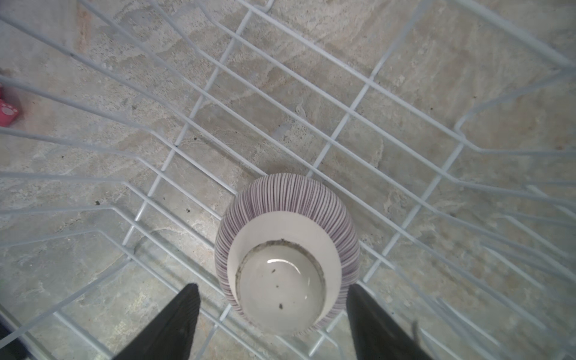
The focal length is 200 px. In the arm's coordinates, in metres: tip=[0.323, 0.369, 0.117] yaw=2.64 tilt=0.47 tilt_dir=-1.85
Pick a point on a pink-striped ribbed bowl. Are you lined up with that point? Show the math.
Pink-striped ribbed bowl: pixel (286, 253)
Where the gripper would land: (272, 284)
Gap right in the picture ≈ 0.007 m
Gap up in the picture ≈ 0.015 m
Picture right, in the arm's axes = (cos(yaw), sin(yaw)) = (cos(2.64), sin(2.64)) = (-0.877, 0.481)
Picture up, in the arm's axes = (-sin(yaw), cos(yaw)) = (-0.481, -0.877)
Move = gap right × picture right + gap up × picture up = 0.007 × (-0.877, 0.481) + 0.015 × (-0.481, -0.877) = (-0.013, -0.010) m
Goal = tip + move = (0.323, 0.369) + (-0.013, -0.010) = (0.310, 0.359) m
Length of the move = √((-0.013)² + (-0.010)²) = 0.016 m
Lined up (within 0.02 m)? 0.016 < 0.02, so yes
